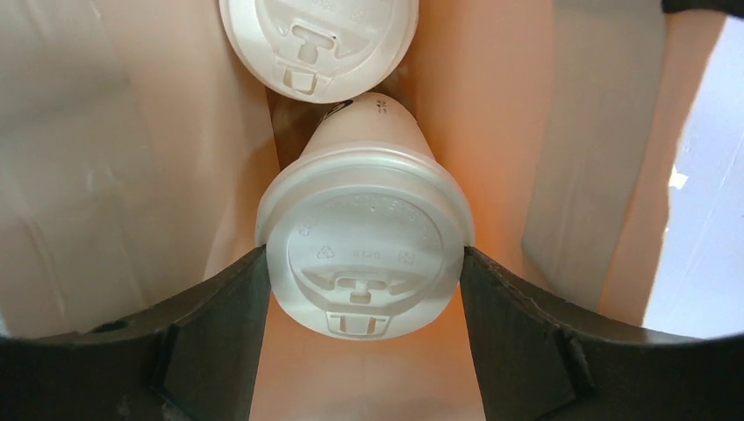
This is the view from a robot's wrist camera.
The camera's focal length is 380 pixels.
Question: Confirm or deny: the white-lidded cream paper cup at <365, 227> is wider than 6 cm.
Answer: yep

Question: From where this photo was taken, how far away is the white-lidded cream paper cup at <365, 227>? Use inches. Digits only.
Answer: 5.3

